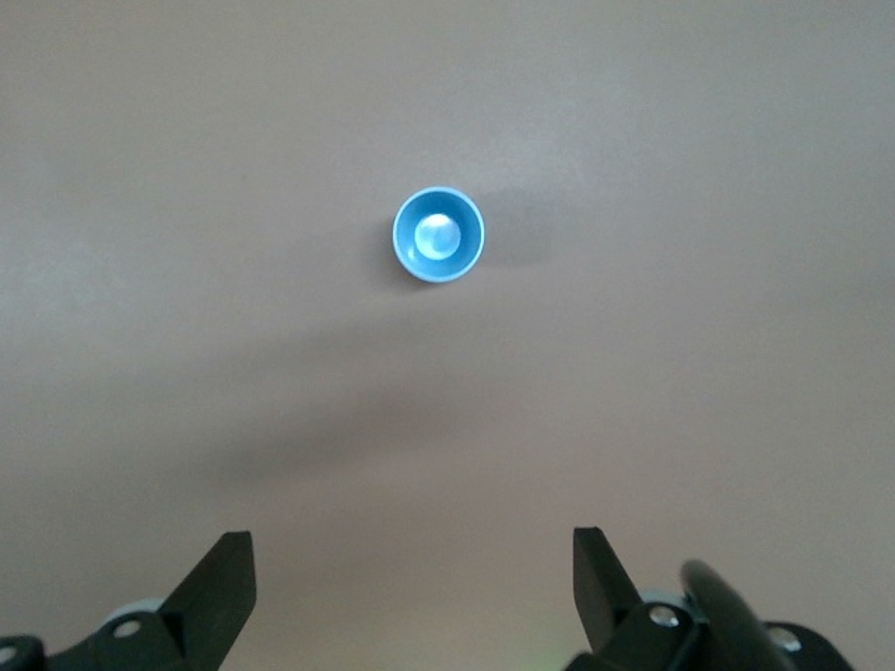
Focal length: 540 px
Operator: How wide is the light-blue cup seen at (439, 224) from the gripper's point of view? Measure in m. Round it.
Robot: 0.09 m
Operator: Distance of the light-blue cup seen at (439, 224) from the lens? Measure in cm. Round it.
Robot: The light-blue cup seen at (439, 224) sits about 55 cm away.
